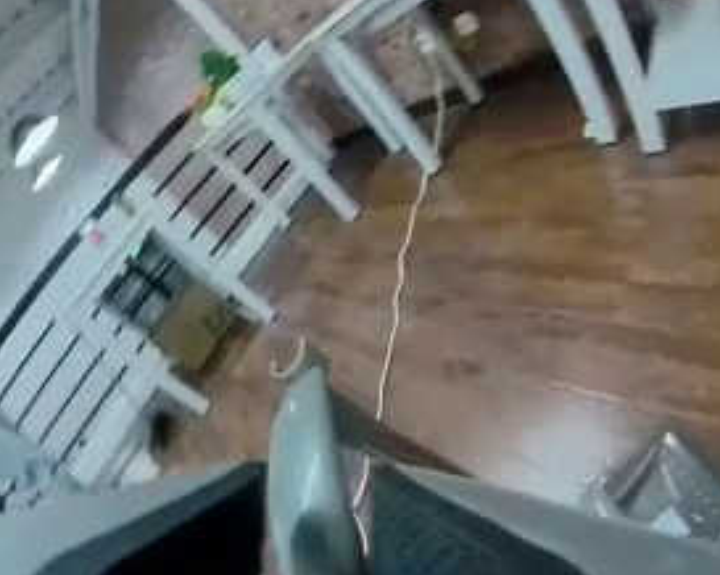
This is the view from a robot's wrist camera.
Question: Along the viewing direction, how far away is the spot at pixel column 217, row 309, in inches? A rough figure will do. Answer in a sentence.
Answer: Along the camera's viewing axis, the spot at pixel column 217, row 309 is 78 in out.

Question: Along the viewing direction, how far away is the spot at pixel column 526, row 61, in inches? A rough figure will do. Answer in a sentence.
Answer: Along the camera's viewing axis, the spot at pixel column 526, row 61 is 60 in out.

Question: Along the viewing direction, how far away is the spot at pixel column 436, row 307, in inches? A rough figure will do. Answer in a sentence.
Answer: Along the camera's viewing axis, the spot at pixel column 436, row 307 is 45 in out.

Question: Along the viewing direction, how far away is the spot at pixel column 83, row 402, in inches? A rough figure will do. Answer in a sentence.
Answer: Along the camera's viewing axis, the spot at pixel column 83, row 402 is 84 in out.

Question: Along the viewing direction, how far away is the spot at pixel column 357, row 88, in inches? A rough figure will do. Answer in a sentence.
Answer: Along the camera's viewing axis, the spot at pixel column 357, row 88 is 70 in out.

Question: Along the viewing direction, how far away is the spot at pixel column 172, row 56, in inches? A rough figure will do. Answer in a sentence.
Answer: Along the camera's viewing axis, the spot at pixel column 172, row 56 is 109 in out.

